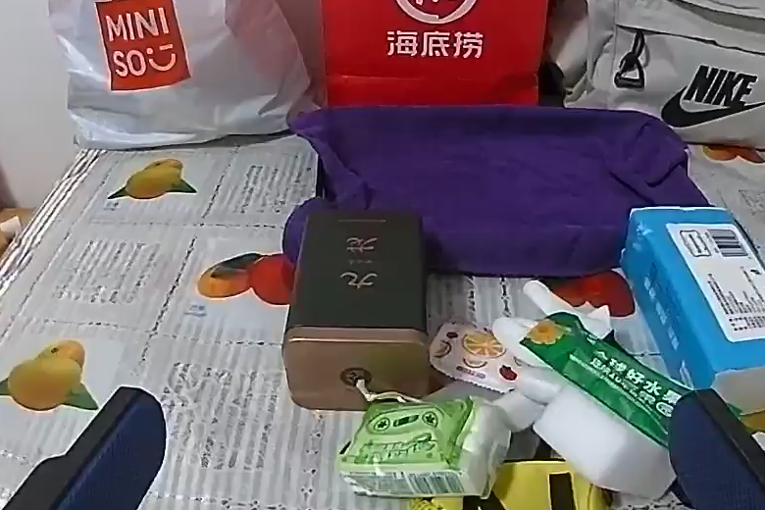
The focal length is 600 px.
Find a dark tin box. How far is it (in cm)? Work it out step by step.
Pixel: (359, 314)
Edge pixels: (287, 312), (425, 293)
Size in pixels = sqrt((425 - 287)^2 + (312 - 293)^2) = 139 px
Physical size: about 7.9 cm
Depth = focal length * physical size / size in pixels = 600 * 7.9 / 139 = 34.1 cm
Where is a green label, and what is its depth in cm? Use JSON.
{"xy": [600, 393], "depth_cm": 29.2}
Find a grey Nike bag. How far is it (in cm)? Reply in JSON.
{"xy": [693, 70], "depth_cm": 58.9}
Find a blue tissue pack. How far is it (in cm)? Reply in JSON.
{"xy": [718, 295], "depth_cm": 35.4}
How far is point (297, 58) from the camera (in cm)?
60.2
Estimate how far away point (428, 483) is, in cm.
27.2
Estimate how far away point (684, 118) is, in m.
0.61
